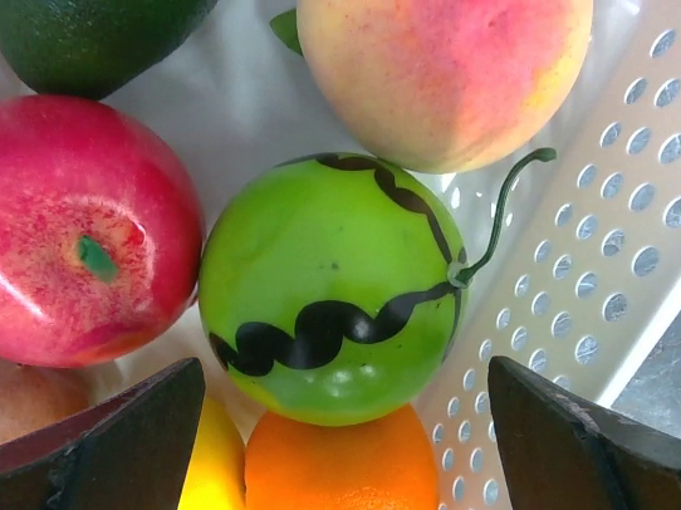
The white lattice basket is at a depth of six inches.
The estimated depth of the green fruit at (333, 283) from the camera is four inches.
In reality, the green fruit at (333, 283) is three inches wide.
